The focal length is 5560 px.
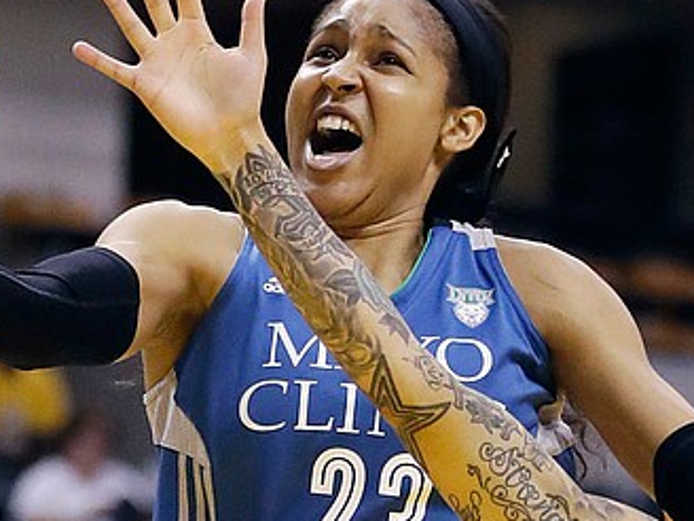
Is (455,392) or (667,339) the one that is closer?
(455,392)

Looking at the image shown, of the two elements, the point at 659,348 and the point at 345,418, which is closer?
the point at 345,418

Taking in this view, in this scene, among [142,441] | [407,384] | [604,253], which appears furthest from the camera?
[604,253]

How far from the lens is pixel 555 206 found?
116 feet

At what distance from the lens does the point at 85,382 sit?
96.6 ft

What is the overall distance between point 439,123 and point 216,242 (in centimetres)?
42

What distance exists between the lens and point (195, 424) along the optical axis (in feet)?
25.1

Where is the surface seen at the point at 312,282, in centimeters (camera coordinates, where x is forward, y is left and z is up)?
(684, 4, -3)

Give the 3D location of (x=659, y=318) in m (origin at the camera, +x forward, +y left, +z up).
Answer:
(32.52, -1.83, -0.34)

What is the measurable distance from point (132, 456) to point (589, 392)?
2067 centimetres

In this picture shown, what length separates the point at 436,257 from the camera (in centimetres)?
803

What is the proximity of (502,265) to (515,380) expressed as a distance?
348mm

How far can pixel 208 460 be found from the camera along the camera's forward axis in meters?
7.63

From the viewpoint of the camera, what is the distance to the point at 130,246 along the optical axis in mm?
7600

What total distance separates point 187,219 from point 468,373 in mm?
460

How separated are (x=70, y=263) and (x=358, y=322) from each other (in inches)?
23.6

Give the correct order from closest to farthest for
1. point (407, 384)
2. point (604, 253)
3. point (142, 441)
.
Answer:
1. point (407, 384)
2. point (142, 441)
3. point (604, 253)

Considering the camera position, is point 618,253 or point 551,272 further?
point 618,253

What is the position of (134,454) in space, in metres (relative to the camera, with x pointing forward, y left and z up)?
(28.64, 1.09, -1.00)

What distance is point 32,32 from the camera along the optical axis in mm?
31298

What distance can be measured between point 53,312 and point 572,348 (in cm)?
112

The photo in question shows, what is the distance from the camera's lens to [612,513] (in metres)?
7.13

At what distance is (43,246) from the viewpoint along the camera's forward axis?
96.1ft
